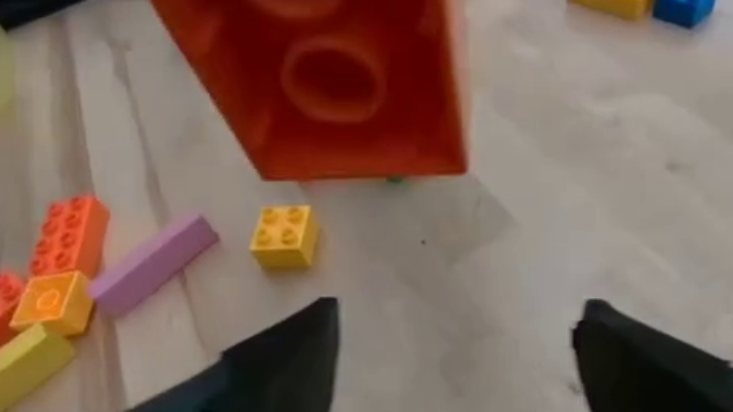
width (the orange block seen at (70, 247)): 3.8 cm
